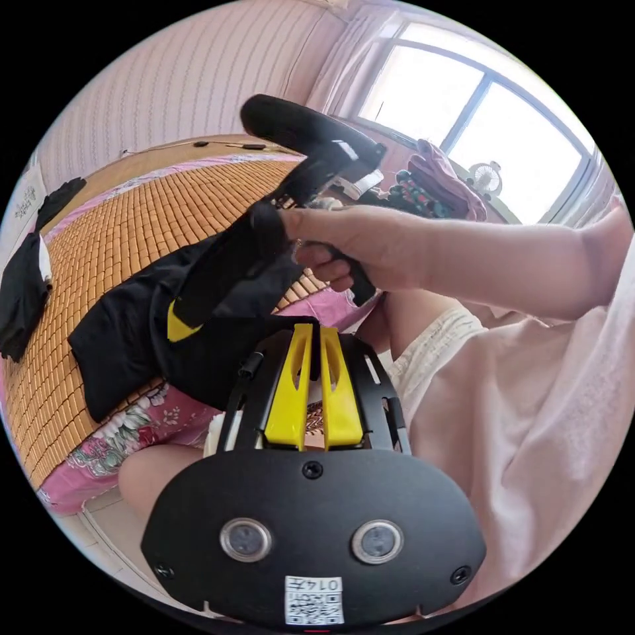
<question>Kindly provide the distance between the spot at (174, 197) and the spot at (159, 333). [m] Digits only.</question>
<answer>0.518</answer>
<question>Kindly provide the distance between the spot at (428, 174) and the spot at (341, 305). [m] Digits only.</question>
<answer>0.590</answer>
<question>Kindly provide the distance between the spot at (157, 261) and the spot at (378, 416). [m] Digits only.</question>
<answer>0.441</answer>
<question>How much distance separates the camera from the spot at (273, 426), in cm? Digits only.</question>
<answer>6.3</answer>
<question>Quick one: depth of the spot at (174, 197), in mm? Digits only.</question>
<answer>410</answer>
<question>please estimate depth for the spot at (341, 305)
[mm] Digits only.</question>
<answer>405</answer>
